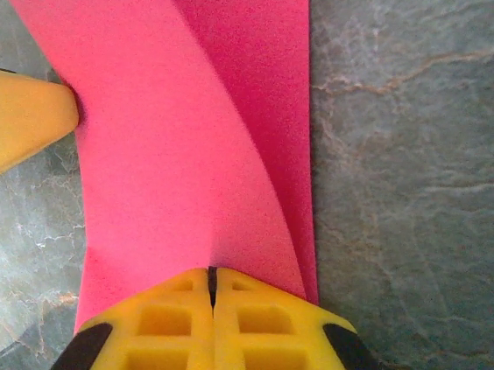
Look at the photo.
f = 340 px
the pink paper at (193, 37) forward distance from tips along the approach axis	0.019 metres.
wrist-cam vertical offset from the tool axis to the pink paper	Up: 0.062 metres.
